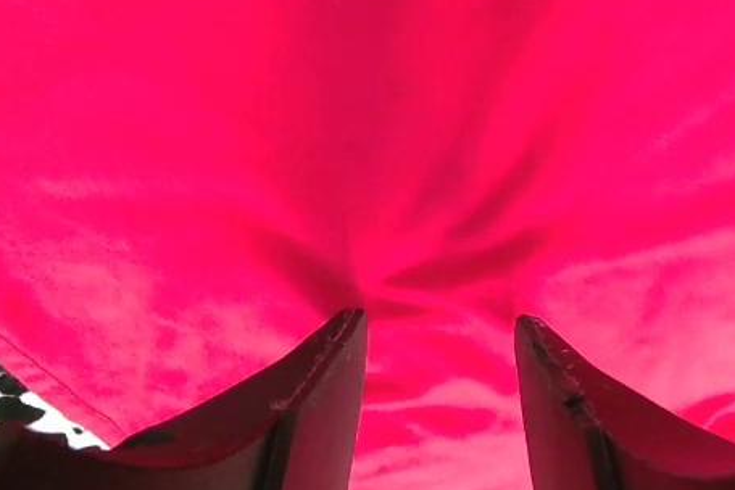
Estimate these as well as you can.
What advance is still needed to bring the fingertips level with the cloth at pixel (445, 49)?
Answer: The cloth at pixel (445, 49): 0.018 m.
